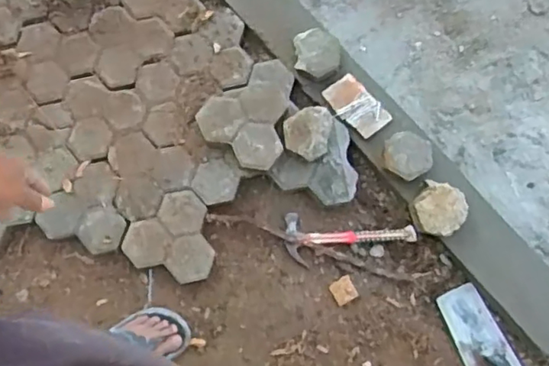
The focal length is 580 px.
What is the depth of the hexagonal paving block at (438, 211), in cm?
123.3
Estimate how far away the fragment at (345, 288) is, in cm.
127.3
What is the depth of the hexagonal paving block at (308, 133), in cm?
126.7
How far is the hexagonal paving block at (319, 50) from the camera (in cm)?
131.4
